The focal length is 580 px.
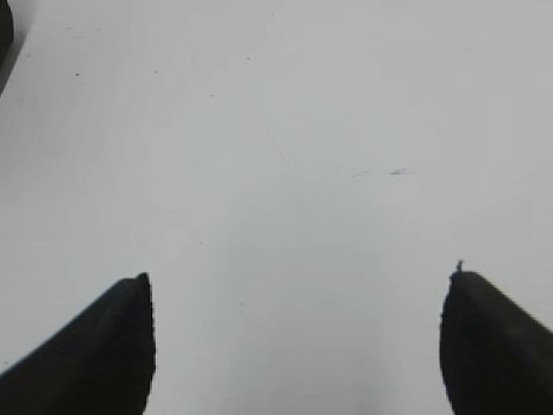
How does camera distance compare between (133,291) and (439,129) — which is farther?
(439,129)

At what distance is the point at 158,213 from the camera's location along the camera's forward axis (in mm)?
361

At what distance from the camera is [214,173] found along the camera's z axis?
14.84 inches

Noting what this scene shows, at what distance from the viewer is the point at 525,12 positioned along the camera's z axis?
1.520ft

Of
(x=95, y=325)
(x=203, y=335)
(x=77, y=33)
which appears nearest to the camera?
(x=95, y=325)

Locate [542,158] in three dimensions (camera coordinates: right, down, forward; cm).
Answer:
(18.1, -3.3, 38.9)

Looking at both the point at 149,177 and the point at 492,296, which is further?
the point at 149,177

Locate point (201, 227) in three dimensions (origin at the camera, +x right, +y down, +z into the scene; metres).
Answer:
(-0.045, 0.012, 0.357)

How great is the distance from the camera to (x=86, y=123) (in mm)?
395

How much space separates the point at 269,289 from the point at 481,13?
291 millimetres

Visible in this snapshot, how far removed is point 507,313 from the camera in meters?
0.098

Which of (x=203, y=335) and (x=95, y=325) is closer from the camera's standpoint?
(x=95, y=325)

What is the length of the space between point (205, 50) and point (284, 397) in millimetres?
254

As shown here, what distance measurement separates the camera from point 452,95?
416 mm

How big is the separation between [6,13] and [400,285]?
1.043ft

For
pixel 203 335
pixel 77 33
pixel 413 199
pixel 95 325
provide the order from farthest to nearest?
pixel 77 33 > pixel 413 199 > pixel 203 335 > pixel 95 325

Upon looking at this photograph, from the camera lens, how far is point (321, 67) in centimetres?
42.6

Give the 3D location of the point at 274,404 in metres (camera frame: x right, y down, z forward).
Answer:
(-0.001, 0.102, 0.305)

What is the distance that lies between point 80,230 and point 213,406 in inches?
5.19

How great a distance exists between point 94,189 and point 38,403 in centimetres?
30.5

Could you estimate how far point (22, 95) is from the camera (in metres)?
0.404

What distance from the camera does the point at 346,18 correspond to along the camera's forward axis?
0.453 meters

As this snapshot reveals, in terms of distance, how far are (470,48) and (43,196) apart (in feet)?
1.055
